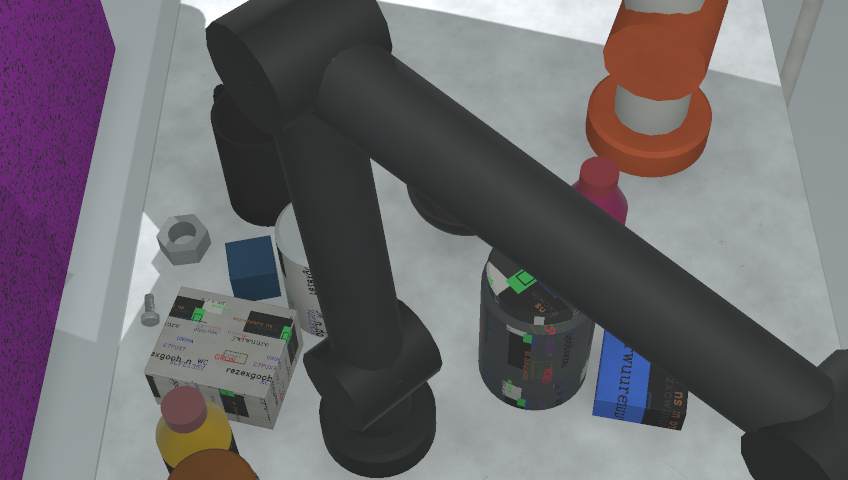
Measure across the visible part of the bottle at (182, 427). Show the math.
Actual size ≈ 5.1 cm
Edge pixels: (155, 435), (226, 415)
Size in pixels = √((226 − 155)² + (435 − 415)²) = 74 px
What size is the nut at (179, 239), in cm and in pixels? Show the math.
Actual size ≈ 4.3 cm
Edge pixels: (159, 242), (209, 236)
Size in pixels = √((209 − 159)² + (242 − 236)²) = 50 px
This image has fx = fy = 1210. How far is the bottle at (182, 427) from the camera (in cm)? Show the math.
Depth = focal length × actual size ÷ size in pixels = 1210 × 5.1 ÷ 74 = 83.4 cm
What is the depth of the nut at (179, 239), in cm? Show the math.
Depth = focal length × actual size ÷ size in pixels = 1210 × 4.3 ÷ 50 = 104.1 cm
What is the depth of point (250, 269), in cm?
100.0
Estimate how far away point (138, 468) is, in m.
0.939
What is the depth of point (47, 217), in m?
1.846
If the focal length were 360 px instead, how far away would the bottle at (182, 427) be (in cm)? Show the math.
Depth = focal length × actual size ÷ size in pixels = 360 × 5.1 ÷ 74 = 24.8 cm
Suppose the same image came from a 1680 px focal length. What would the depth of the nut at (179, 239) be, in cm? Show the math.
Depth = focal length × actual size ÷ size in pixels = 1680 × 4.3 ÷ 50 = 144.5 cm
